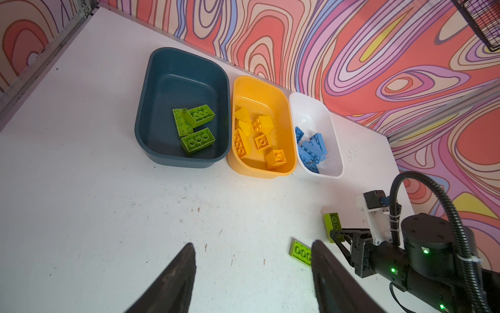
Prompt: Were the lime green brick at (330, 218) and the lime green lego at (198, 140) swapped, would the camera then see the lime green brick at (330, 218) to the left or right of the lime green lego at (198, 140)?
Response: left

Prompt: Say the lime green brick at (330, 218) is blown leftward. Does it drift toward the edge or the middle of the image?
Response: the middle

